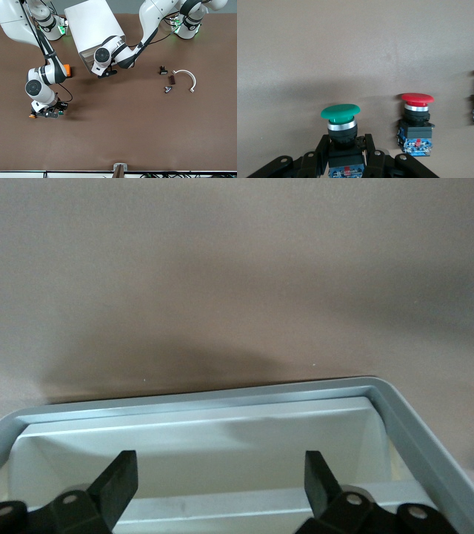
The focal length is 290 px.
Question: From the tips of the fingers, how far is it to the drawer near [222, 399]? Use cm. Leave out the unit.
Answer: 5

